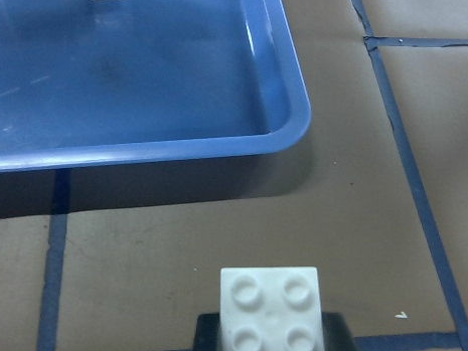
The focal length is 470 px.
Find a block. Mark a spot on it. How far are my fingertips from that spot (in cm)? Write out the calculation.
Where the fingertips would meet: at (270, 343), depth ≈ 16.0 cm
Block: at (270, 305), depth ≈ 14.7 cm
Forward = object depth − fingertip depth = 14.7 − 16.0 = -1.3 cm
Right of the fingertips ≈ -0.1 cm
Down from the fingertips ≈ -1.7 cm
Distance = √(forward² + right² + down²) = √((-1.3)² + (-0.1)² + (-1.7)²) = 2.1 cm
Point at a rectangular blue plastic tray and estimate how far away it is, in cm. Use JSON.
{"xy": [35, 74], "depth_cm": 34.3}
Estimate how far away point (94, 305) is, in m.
0.26
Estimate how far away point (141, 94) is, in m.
0.34
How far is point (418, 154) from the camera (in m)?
0.34
